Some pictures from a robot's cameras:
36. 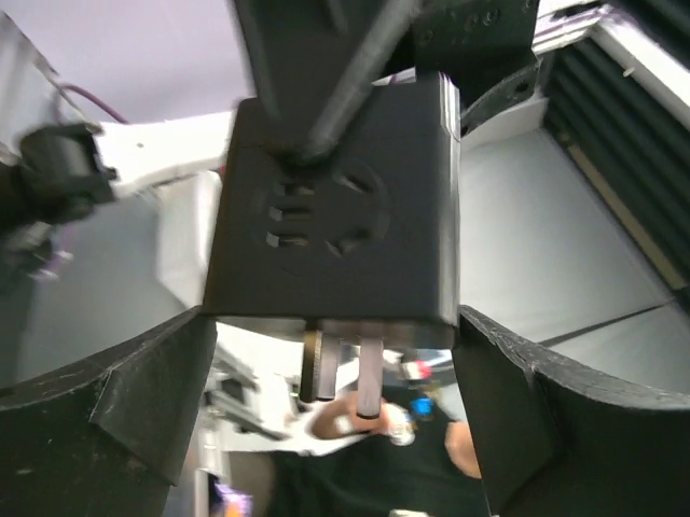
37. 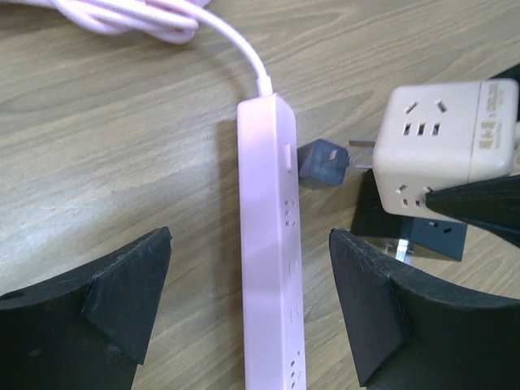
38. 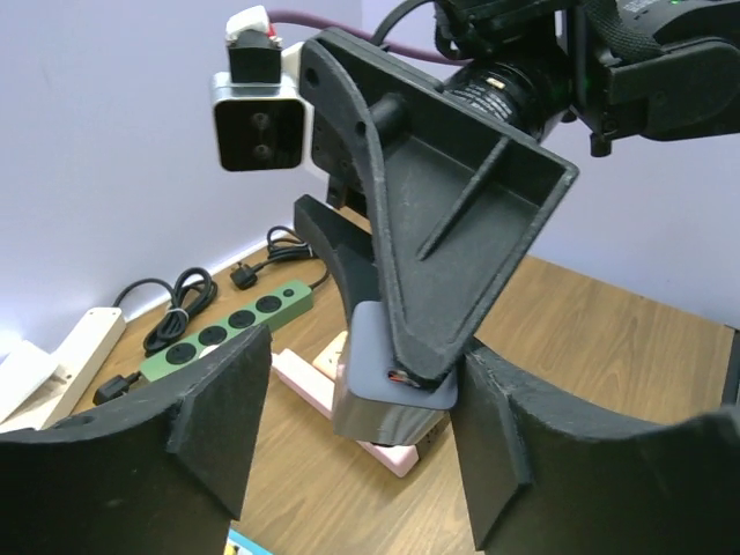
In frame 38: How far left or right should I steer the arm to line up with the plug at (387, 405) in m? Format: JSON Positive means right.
{"right_m": 0.009}
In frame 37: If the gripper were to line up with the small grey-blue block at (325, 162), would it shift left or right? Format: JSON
{"value": "right"}
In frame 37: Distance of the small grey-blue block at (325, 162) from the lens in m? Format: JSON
{"value_m": 0.215}
